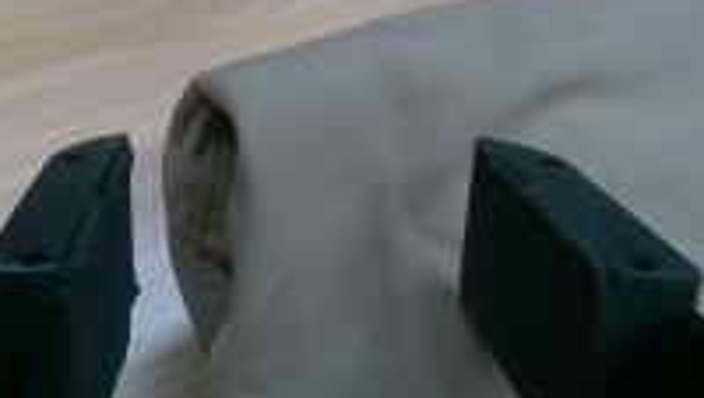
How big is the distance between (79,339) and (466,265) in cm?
5.1

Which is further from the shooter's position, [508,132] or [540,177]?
[508,132]

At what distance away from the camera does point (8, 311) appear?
7.1 cm

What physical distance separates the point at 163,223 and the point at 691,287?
13.0cm

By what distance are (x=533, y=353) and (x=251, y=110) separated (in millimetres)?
47

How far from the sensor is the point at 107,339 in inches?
3.41

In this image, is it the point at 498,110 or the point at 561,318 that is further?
the point at 498,110

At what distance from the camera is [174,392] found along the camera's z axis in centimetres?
16.2

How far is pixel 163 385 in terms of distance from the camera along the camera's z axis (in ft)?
0.532

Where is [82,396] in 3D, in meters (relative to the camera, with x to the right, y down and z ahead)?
(-0.028, 0.020, 0.077)

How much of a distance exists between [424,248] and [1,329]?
0.187 ft

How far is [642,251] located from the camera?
0.259 feet

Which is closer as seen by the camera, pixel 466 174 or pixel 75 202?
pixel 75 202

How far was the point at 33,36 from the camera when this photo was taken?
0.199 metres

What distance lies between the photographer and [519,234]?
0.297ft

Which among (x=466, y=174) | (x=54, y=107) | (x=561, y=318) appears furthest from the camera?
(x=54, y=107)

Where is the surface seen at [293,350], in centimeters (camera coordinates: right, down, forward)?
(-0.7, 1.8, 9.4)

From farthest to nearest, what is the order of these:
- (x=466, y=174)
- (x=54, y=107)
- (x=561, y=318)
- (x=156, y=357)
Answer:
1. (x=54, y=107)
2. (x=156, y=357)
3. (x=466, y=174)
4. (x=561, y=318)

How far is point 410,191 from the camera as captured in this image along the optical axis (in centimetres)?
11.2

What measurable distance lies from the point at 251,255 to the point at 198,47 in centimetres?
12.9

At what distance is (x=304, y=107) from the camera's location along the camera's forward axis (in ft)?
0.360

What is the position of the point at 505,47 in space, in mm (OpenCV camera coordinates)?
(26, -26, 137)
